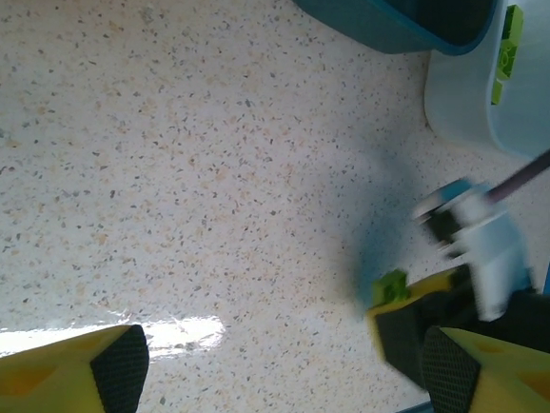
The spot at pixel <509, 246> is at a depth of 8 inches.
The estimated depth of the spot at pixel <73, 188> from the camera is 7 inches.
The distance between the lens and the spot at pixel <188, 56> is 8 inches.
The camera sees the spot at pixel <145, 108> at a depth of 8 inches.
The distance between the lens and the spot at pixel <471, 74> is 11 inches.
The spot at pixel <453, 187> and the spot at pixel <32, 79> differ in depth, and the closer of them is the spot at pixel <32, 79>.
